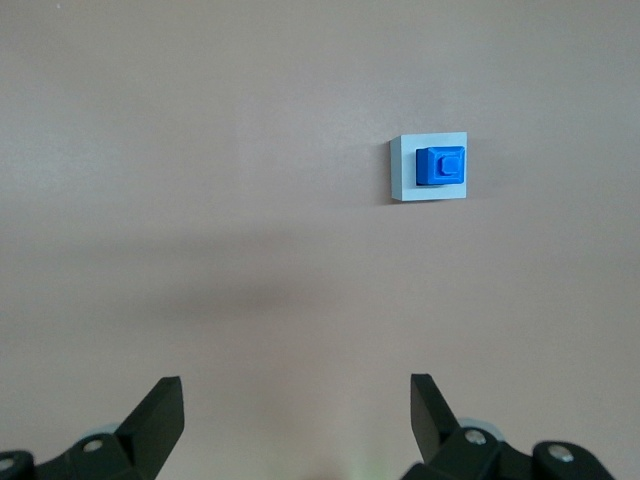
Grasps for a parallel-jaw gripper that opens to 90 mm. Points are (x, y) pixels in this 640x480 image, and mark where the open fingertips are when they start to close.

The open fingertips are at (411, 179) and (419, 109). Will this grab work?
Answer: No

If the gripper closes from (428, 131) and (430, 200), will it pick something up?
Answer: Yes

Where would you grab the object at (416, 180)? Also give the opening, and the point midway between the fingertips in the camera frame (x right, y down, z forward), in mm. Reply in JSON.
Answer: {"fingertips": [[441, 200], [446, 130]], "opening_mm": 89, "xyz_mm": [154, -97, 498]}

